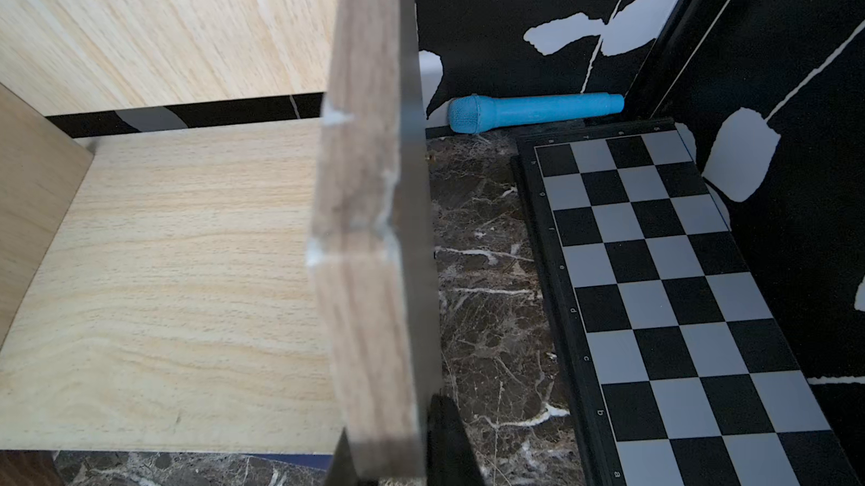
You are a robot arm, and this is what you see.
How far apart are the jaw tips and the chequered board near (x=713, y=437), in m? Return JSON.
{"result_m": 0.334}

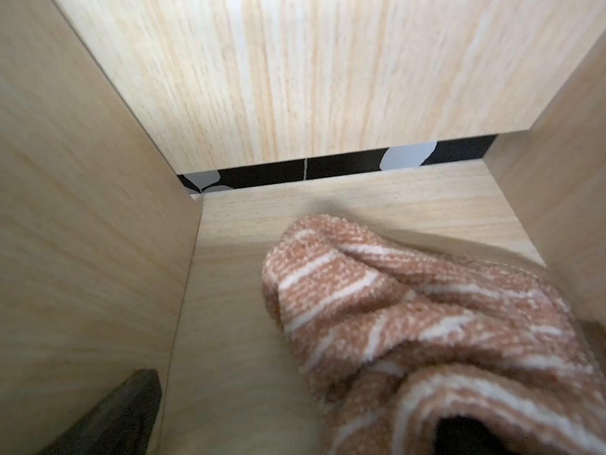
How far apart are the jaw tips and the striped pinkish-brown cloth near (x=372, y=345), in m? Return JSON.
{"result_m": 0.038}

